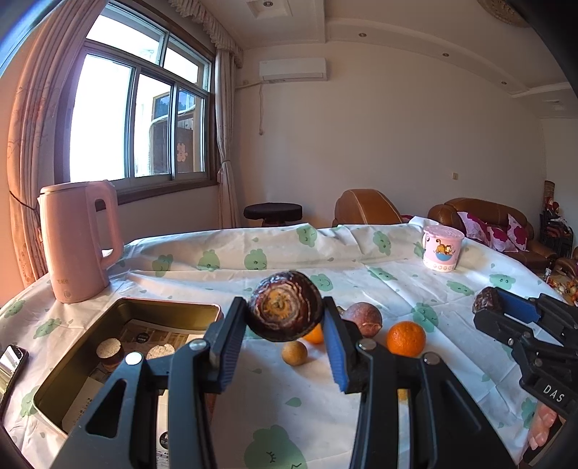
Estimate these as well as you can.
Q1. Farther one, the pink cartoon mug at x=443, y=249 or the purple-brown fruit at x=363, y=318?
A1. Of the pink cartoon mug at x=443, y=249 and the purple-brown fruit at x=363, y=318, the one farther from the camera is the pink cartoon mug.

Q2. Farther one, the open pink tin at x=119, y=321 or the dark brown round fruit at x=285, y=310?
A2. Of the open pink tin at x=119, y=321 and the dark brown round fruit at x=285, y=310, the one farther from the camera is the open pink tin.

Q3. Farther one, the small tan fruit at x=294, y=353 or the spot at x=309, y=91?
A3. Of the small tan fruit at x=294, y=353 and the spot at x=309, y=91, the one farther from the camera is the spot at x=309, y=91.

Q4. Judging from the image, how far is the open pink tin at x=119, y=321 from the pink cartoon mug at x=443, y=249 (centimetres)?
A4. A string stretched from the open pink tin at x=119, y=321 to the pink cartoon mug at x=443, y=249 would measure 57.9 centimetres.

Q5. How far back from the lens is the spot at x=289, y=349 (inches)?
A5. The spot at x=289, y=349 appears at a camera distance of 7.9 inches.

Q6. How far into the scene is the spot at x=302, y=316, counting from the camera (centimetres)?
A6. The spot at x=302, y=316 is at a depth of 10.2 centimetres.

